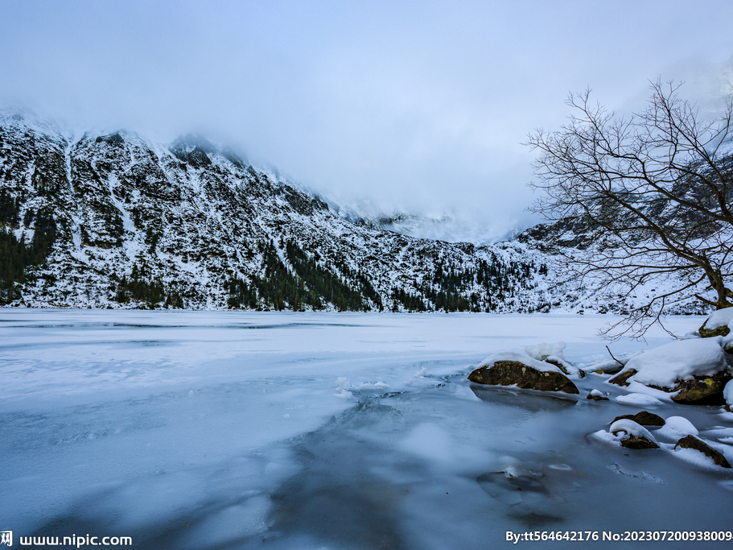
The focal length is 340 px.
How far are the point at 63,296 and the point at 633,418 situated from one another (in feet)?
346

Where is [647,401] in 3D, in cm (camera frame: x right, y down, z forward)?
(610, 276, 743)

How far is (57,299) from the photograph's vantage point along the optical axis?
255ft

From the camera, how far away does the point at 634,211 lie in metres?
5.32

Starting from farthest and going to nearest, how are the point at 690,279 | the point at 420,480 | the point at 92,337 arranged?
the point at 92,337 → the point at 690,279 → the point at 420,480

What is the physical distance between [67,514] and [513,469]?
15.2 ft

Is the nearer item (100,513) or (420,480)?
(100,513)

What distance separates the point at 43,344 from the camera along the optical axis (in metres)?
14.9

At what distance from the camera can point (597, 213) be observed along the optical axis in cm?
559

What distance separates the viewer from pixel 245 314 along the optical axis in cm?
7089

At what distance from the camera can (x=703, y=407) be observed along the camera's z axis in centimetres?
711

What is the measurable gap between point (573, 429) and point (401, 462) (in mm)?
3345

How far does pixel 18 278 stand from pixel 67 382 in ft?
325

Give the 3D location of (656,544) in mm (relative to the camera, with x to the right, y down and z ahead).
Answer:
(2398, 2230, 2821)

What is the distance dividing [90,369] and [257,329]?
1918 cm

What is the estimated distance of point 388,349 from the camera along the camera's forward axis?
51.9 feet

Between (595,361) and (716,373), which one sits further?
(595,361)

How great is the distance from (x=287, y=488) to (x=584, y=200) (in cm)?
580

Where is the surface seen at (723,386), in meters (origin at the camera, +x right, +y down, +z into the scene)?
(7.60, 2.39, 7.29)

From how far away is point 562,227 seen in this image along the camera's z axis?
19.3 feet

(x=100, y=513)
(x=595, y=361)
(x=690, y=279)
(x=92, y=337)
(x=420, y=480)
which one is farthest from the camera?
(x=92, y=337)

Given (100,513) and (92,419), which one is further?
(92,419)

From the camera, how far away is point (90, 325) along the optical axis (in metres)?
27.5
